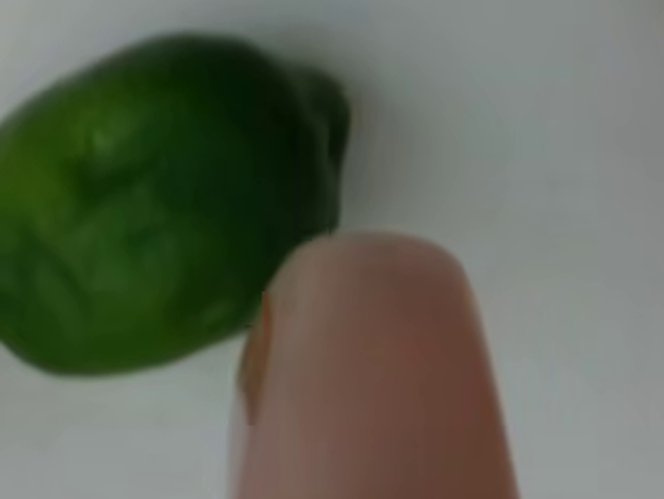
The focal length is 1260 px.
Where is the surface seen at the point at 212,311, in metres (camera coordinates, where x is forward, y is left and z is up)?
(0.218, 0.021, -0.011)

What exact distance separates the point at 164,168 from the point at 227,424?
4.01 inches

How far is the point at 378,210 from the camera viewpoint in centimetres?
29.1

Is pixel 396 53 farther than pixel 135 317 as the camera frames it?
Yes

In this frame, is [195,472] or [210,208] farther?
[195,472]

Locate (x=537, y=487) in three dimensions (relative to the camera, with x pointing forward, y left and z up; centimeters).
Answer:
(30.1, -4.9, -5.7)

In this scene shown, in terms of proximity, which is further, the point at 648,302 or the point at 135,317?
the point at 648,302

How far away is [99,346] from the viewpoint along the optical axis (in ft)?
0.722

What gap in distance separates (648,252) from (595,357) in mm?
27

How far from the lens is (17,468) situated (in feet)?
0.977

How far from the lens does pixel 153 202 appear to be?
21.1 centimetres

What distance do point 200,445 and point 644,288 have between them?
11.0 centimetres

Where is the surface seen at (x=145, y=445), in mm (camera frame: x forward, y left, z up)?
(297, 44, -46)

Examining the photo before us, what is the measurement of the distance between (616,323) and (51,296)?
0.139 metres

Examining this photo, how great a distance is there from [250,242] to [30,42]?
0.098 m

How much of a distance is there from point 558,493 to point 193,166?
0.453 feet

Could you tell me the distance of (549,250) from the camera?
29.3 cm

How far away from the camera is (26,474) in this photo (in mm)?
298

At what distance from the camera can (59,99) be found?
217 mm

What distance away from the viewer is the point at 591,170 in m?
0.291

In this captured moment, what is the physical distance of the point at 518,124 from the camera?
289mm
